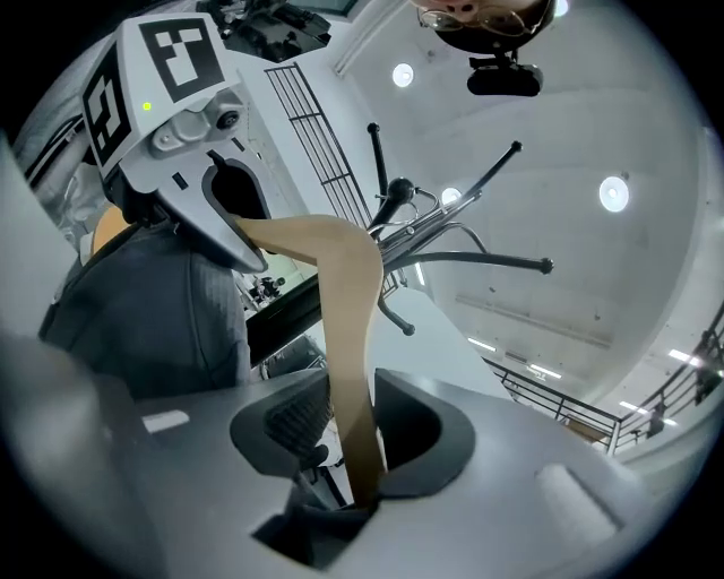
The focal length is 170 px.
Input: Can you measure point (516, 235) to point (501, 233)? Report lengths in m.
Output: My estimate is 0.362 meters.
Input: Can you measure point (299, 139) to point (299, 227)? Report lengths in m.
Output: My estimate is 4.183 meters.
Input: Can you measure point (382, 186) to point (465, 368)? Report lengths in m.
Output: My estimate is 2.688 meters.
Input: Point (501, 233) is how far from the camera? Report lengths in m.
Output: The depth is 3.379 meters.
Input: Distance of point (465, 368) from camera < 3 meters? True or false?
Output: True
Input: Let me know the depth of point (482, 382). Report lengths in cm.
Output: Around 180.7 centimeters.
